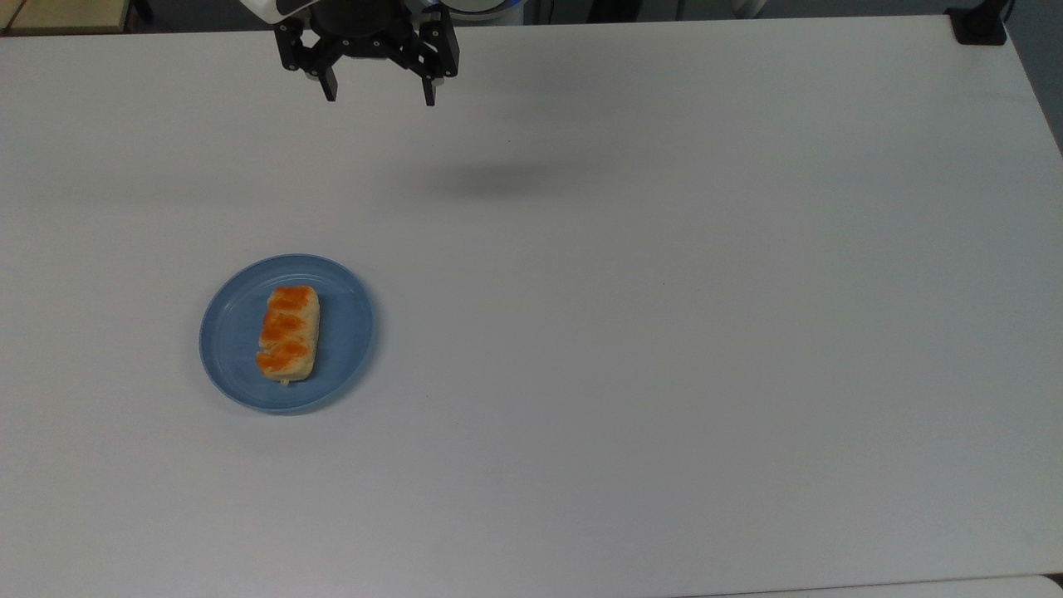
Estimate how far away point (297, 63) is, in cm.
64.2
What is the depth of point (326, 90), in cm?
67.6
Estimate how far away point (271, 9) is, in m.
0.494
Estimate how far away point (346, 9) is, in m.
0.547
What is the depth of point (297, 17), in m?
0.602
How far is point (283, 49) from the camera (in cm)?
62.5
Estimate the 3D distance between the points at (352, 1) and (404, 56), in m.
0.086
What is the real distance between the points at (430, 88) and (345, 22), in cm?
12.7
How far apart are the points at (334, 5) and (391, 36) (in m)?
0.071
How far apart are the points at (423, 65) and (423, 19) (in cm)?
4.5
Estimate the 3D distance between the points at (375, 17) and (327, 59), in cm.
8.6
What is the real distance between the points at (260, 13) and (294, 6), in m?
0.024
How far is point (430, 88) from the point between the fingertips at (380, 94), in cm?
5.4
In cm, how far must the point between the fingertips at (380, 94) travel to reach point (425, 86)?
5.5
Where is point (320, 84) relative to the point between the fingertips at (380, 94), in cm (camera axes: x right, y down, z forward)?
-5.1, -0.3, -2.1
